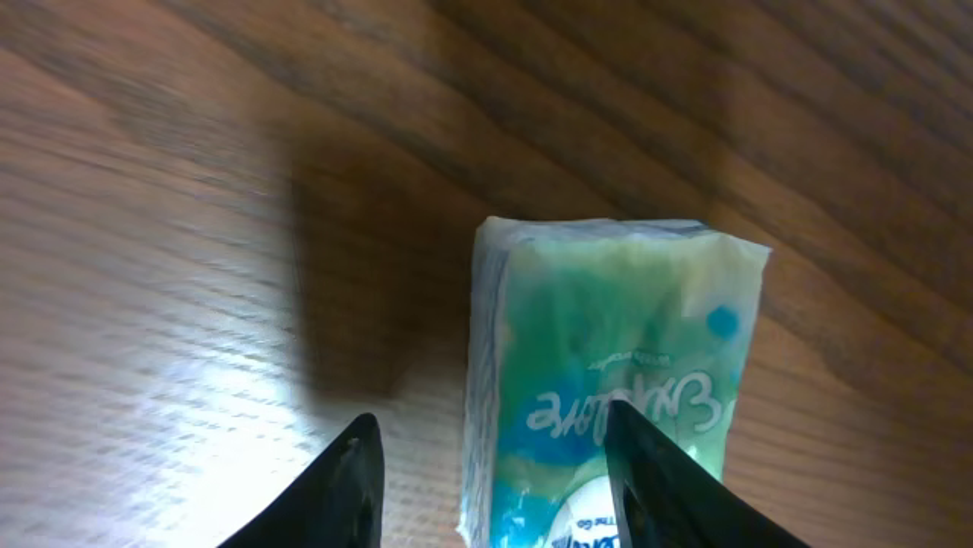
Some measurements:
Wrist image vertical direction from the gripper axis for the teal packet at 613,318: up
